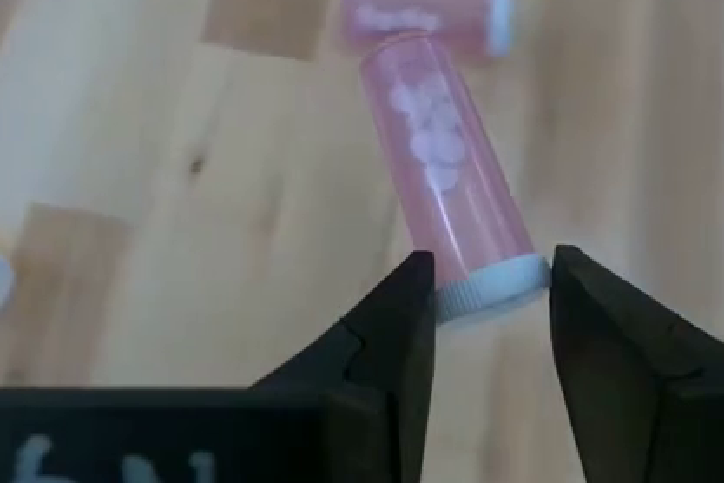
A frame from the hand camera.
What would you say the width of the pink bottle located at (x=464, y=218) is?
2.3 centimetres
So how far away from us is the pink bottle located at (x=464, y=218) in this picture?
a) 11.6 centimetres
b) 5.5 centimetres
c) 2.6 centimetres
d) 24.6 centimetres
a
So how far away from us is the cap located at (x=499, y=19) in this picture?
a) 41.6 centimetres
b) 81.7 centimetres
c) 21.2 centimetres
c
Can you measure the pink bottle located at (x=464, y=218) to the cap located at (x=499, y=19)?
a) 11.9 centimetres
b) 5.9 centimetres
a
